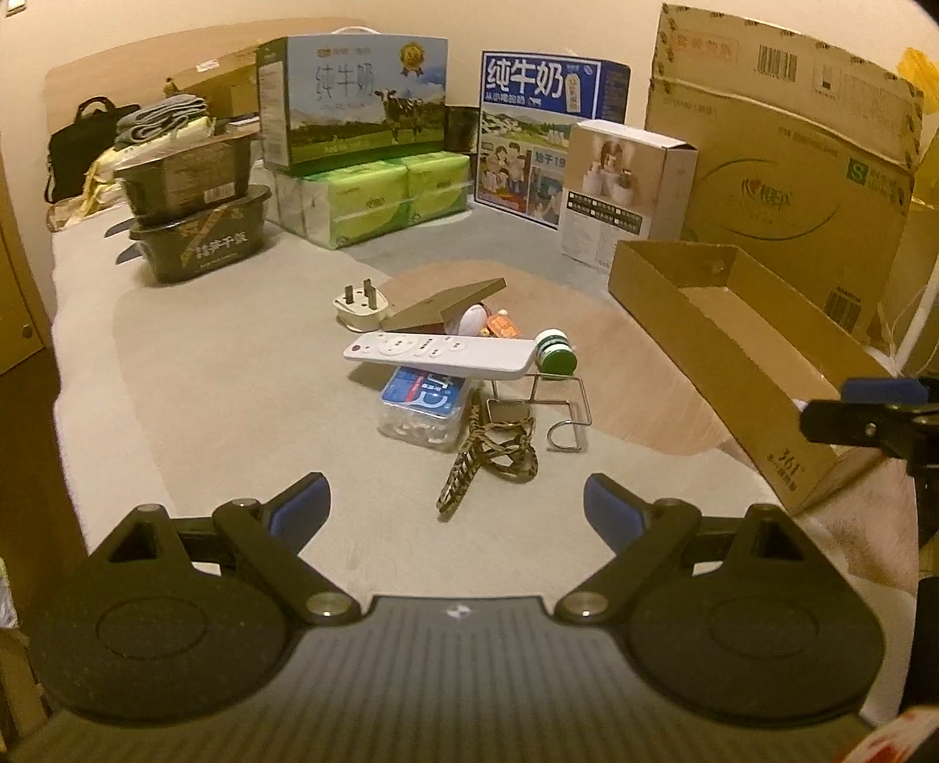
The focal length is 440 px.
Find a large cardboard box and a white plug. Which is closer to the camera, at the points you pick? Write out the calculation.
Large cardboard box: at (755, 385), depth ≈ 27.8 cm
White plug: at (360, 308), depth ≈ 39.3 cm
Comparison: 27.8 < 39.3
Answer: large cardboard box
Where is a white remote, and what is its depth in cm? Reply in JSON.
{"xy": [451, 356], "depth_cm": 29.1}
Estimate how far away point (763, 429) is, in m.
0.27
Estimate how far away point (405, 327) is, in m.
0.38
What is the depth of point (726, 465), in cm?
28.3
